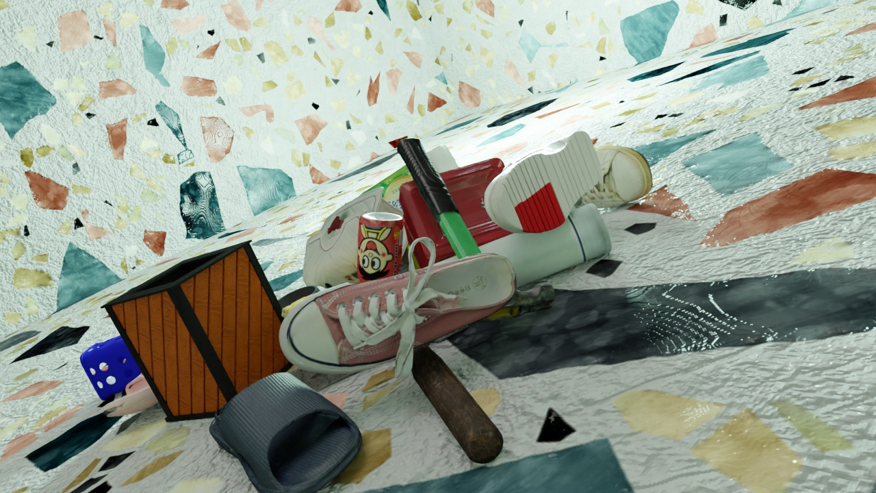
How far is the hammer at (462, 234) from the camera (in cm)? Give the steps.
Edges: (392, 143), (542, 309)
True size across the line of sight ≈ 27.2 cm
Size in pixels = √((542 − 392)² + (309 − 143)²) = 224 px
Focal length ≈ 630 px
Depth = focal length × true size / size in pixels = 630 × 27.2 / 224 = 76.5 cm
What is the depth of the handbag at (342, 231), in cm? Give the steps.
Edges: (380, 188), (315, 286)
True size across the line of sight ≈ 19.2 cm
Size in pixels = √((380 − 315)² + (286 − 188)²) = 118 px
Depth = focal length × true size / size in pixels = 630 × 19.2 / 118 = 102.5 cm
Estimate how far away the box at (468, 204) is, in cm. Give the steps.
Edges: (398, 196), (504, 167)
True size across the line of sight ≈ 15.3 cm
Size in pixels = √((504 − 398)² + (196 − 167)²) = 110 px
Depth = focal length × true size / size in pixels = 630 × 15.3 / 110 = 87.6 cm
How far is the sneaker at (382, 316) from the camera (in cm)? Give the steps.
Edges: (299, 366), (506, 257)
True size across the line of sight ≈ 22.2 cm
Size in pixels = √((506 − 299)² + (366 − 257)²) = 234 px
Depth = focal length × true size / size in pixels = 630 × 22.2 / 234 = 59.8 cm
